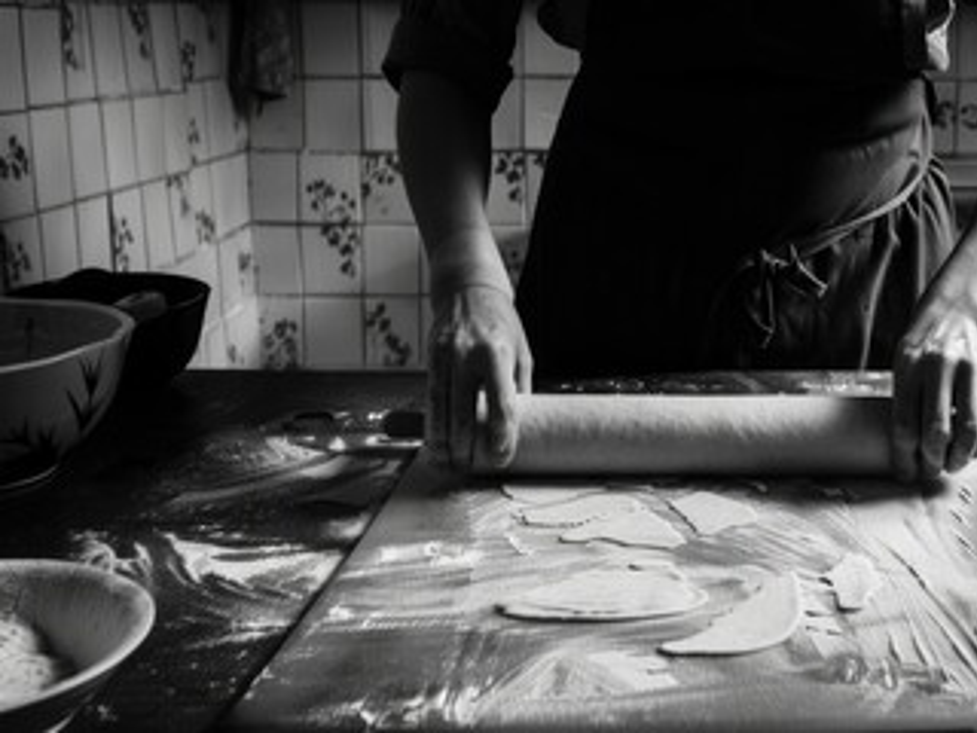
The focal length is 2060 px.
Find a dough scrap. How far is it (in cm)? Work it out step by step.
Location: (609, 597)
Edges: (499, 609), (703, 590)
Apparent span = √((703 - 499)² + (609 - 590)²) = 205 px
Real span ≈ 12.4 cm
Distance = focal length · real span / apparent span = 2060 · 12.4 / 205 = 124.6 cm
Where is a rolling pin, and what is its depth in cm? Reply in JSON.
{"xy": [700, 438], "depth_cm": 142.4}
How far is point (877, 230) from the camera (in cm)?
172.8
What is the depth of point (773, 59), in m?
1.67
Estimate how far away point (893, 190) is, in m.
1.74
